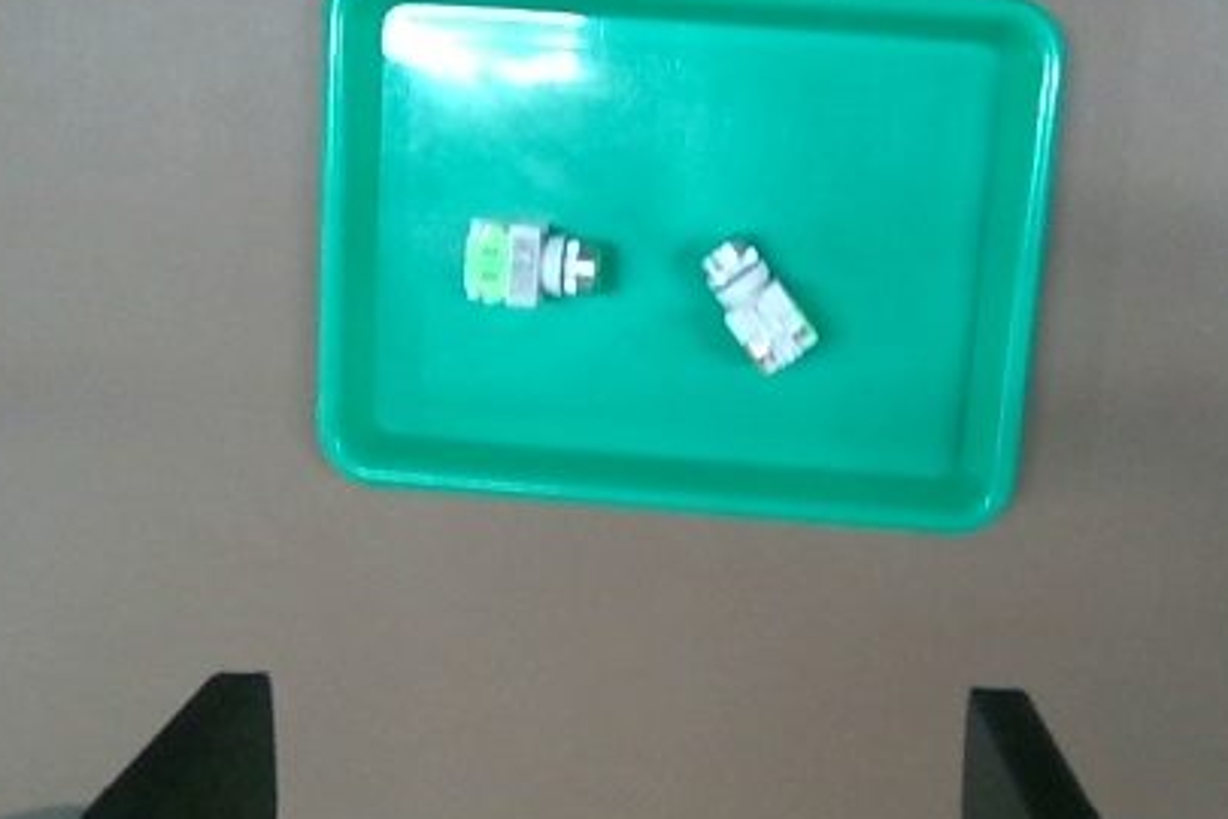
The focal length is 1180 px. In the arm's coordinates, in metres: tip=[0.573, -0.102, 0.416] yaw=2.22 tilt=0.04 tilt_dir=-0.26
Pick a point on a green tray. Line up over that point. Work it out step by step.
Green tray: at (850, 128)
Spot straight below the gripper: (703, 339)
Error right in the image ≈ 0.073 m
Error up in the image ≈ 0.101 m
Image right, in the arm's axes = (cos(yaw), sin(yaw)) = (cos(2.22), sin(2.22)) = (-0.605, 0.797)
Image up, in the arm's axes = (-sin(yaw), cos(yaw)) = (-0.797, -0.605)
Move = error right × image right + error up × image up = 0.073 × (-0.605, 0.797) + 0.101 × (-0.797, -0.605) = (-0.125, -0.003) m
Target = tip + move = (0.573, -0.102) + (-0.125, -0.003) = (0.448, -0.105) m
Distance to move = √((-0.125)² + (-0.003)²) = 0.125 m
Lined up before moving (within 0.02 m)? 0.125 ≥ 0.02, so no
